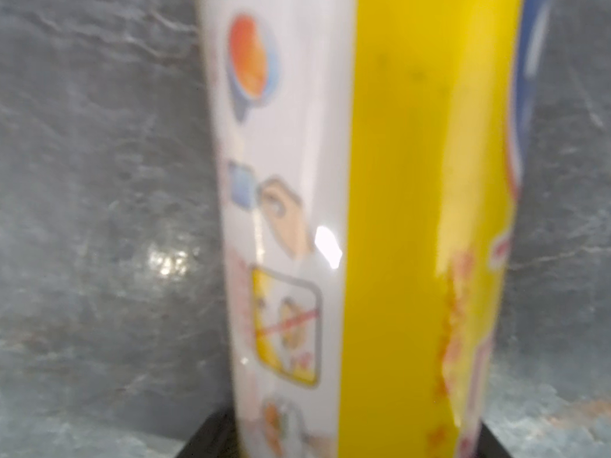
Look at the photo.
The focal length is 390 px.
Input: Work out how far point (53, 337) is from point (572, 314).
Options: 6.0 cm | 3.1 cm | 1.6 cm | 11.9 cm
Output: 11.9 cm
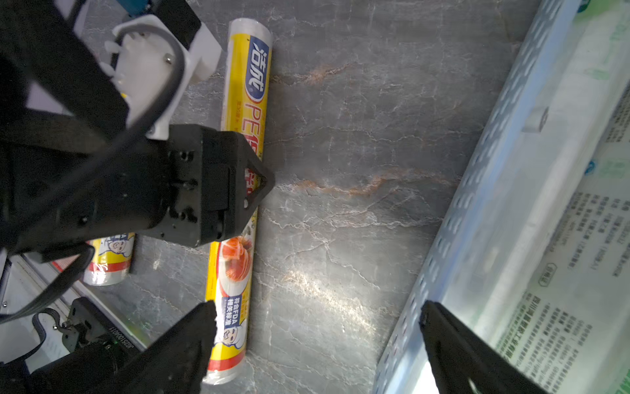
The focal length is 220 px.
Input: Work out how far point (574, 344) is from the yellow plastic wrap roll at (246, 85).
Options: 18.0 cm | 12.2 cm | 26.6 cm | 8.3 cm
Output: 26.6 cm
